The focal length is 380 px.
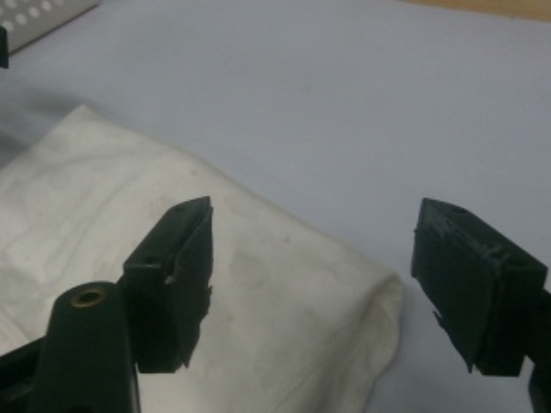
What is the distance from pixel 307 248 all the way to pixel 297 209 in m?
0.029

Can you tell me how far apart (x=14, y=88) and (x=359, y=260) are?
1.108ft

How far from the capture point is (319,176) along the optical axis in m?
0.214

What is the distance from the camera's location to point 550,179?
0.193 metres

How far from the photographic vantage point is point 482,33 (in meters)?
0.285

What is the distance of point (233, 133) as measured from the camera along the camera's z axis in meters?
0.249

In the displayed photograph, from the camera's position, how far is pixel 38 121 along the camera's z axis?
0.955ft

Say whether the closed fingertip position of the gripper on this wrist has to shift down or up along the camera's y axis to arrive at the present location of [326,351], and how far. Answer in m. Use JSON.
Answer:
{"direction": "down", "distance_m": 0.051}

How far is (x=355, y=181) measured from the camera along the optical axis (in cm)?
20.9

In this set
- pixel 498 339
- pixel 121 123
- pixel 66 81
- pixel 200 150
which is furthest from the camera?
pixel 66 81

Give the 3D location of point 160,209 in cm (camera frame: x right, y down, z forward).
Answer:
(-6.0, 0.1, 19.6)

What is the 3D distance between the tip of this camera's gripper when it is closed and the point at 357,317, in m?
0.062

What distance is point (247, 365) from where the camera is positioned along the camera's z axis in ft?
0.497

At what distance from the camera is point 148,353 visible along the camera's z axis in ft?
0.236

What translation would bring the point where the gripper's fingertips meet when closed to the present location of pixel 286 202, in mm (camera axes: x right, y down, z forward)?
(-3, -9, 91)

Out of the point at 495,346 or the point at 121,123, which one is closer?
the point at 495,346

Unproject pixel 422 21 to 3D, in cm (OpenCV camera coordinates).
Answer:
(12.2, -15.4, 30.8)

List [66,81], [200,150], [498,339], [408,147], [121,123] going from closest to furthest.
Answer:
[498,339]
[408,147]
[200,150]
[121,123]
[66,81]

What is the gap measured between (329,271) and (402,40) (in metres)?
0.219

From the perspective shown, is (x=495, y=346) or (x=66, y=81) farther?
(x=66, y=81)

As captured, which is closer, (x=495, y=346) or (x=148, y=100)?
(x=495, y=346)

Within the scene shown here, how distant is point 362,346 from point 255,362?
44 mm

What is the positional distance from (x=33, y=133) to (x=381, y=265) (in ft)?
0.883

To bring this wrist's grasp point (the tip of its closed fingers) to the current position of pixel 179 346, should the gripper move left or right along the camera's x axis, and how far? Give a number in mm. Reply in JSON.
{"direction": "left", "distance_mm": 28}

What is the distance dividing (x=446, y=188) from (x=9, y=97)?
35.3cm

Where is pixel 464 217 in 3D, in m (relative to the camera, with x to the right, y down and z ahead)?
(0.043, 0.003, 0.085)

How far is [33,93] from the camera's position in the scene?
0.319 metres
